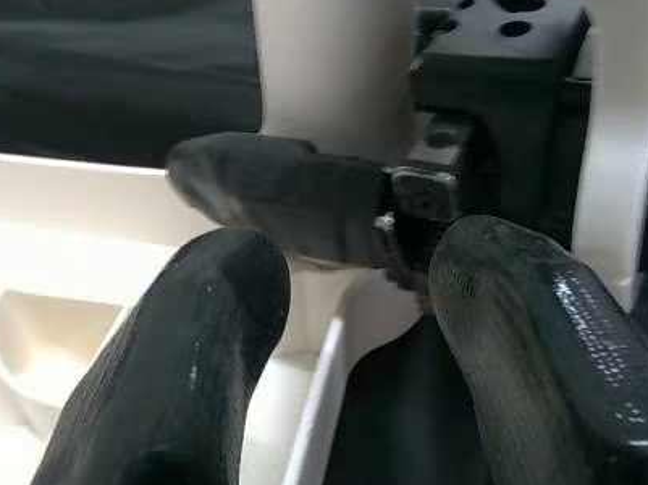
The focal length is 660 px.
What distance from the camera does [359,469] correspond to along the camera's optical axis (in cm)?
17.3

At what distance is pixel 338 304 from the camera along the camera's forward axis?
15.2cm

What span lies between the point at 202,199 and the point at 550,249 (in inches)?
2.98

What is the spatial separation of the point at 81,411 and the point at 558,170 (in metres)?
0.079

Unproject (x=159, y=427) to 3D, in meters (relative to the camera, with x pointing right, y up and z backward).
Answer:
(-0.014, -0.016, -0.057)

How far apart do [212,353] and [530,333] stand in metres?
0.032

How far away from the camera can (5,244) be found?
18.1cm

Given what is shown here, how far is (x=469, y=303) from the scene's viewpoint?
8.6 centimetres

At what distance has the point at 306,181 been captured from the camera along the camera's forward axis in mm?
118

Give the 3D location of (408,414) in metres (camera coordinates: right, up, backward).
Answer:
(0.023, -0.047, -0.184)

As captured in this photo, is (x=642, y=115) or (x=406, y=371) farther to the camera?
(x=406, y=371)

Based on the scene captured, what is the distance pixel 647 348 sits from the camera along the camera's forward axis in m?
0.065

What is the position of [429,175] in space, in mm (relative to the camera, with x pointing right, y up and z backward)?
(17, 11, -104)

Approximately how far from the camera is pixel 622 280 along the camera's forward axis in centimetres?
10.2

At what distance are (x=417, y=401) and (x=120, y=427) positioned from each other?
13.9cm

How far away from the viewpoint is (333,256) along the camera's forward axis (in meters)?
0.124

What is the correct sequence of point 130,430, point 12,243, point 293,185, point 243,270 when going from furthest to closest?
1. point 12,243
2. point 293,185
3. point 243,270
4. point 130,430

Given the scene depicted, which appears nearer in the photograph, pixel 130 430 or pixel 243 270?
pixel 130 430

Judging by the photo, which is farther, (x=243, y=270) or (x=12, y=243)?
(x=12, y=243)

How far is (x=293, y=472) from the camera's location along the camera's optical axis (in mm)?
119

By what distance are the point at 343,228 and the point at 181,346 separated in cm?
5.8

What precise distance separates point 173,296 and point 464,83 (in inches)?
2.51

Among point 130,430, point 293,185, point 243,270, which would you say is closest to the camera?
point 130,430
